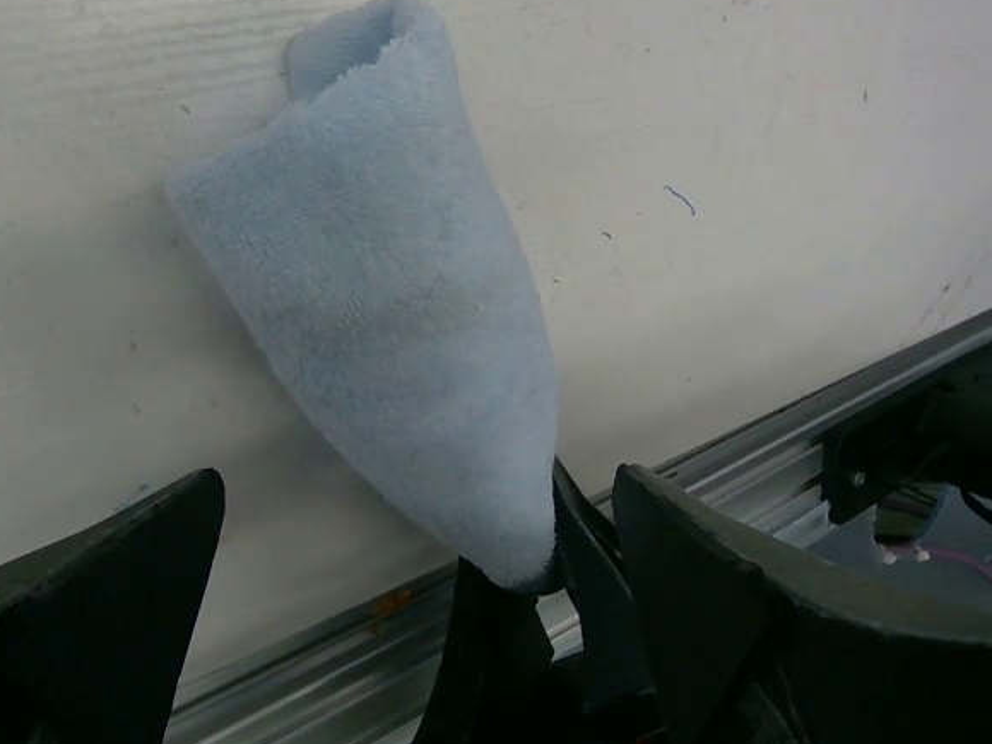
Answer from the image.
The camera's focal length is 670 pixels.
For the light blue towel at x=351, y=228, the width is 3.2 inches.
The longest side of the light blue towel at x=351, y=228 is approximately 6.6 inches.
